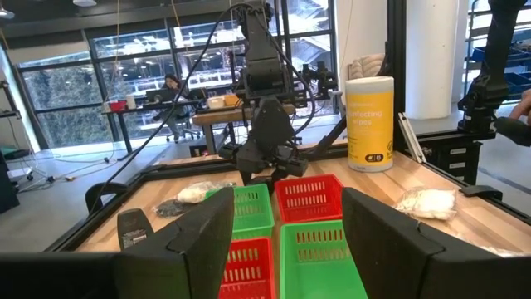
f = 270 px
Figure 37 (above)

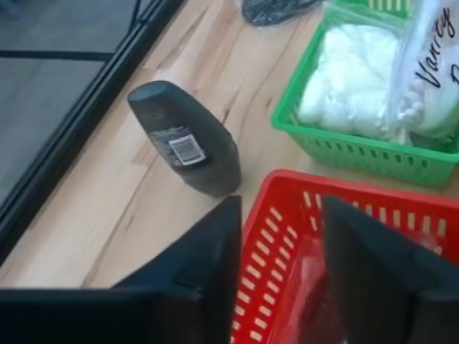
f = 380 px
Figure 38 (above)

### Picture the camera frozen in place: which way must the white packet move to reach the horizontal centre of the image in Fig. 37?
left

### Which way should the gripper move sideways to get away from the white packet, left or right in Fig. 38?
left

